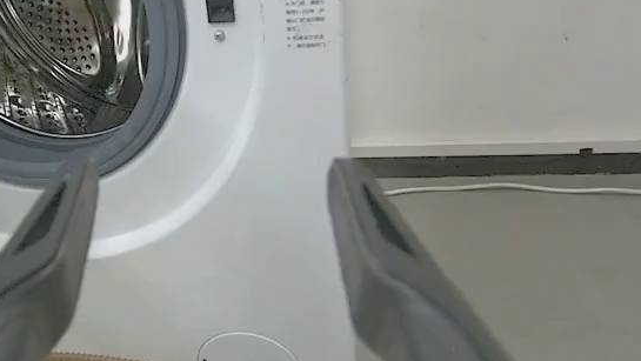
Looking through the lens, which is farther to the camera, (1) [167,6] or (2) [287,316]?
(2) [287,316]

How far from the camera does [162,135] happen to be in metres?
0.510

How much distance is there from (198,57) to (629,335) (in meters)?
0.641

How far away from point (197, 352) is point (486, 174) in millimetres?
665

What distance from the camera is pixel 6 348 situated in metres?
0.069

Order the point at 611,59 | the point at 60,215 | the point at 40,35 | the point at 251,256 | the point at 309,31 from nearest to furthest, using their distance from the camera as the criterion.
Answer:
the point at 60,215 → the point at 309,31 → the point at 251,256 → the point at 40,35 → the point at 611,59

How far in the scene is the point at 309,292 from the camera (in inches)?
22.43

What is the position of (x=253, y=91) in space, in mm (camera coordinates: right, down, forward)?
(-55, -75, 477)

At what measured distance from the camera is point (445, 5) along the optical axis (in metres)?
0.950

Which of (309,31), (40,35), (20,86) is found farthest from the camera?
(40,35)

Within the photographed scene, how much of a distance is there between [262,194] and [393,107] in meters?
0.577

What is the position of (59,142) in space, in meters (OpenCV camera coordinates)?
(-0.268, -0.038, 0.559)

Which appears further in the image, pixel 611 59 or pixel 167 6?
pixel 611 59

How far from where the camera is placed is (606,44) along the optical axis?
977mm

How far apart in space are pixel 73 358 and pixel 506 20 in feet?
2.605

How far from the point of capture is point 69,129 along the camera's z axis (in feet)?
1.873

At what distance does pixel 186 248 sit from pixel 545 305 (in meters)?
0.517

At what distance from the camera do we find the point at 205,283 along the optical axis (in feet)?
1.876

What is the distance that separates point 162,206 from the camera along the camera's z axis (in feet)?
1.783

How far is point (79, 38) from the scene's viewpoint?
32.90 inches

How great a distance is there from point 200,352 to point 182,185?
203 millimetres

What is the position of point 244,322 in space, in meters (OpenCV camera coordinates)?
(-0.079, 0.144, 0.596)

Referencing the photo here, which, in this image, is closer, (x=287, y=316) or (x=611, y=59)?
(x=287, y=316)
